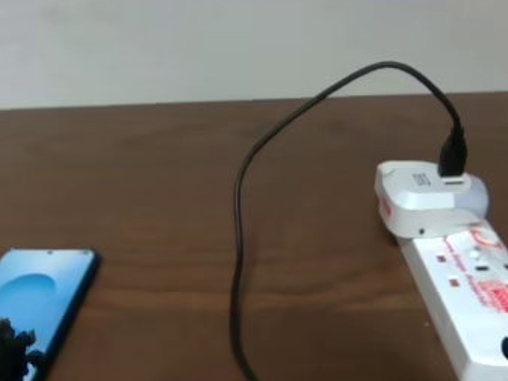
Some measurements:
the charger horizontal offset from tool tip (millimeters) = 8 left
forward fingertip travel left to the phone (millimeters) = 189
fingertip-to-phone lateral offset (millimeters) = 155 left
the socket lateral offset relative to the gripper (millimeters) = 129 right
